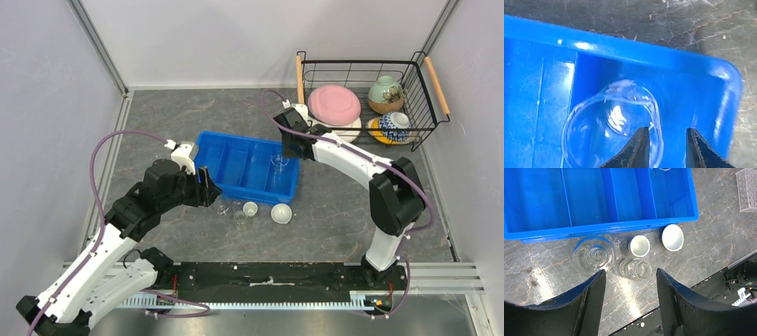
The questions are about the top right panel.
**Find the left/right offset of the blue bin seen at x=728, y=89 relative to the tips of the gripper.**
Around 0.031 m to the right.

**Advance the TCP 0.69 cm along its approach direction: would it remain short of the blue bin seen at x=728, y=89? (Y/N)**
Y

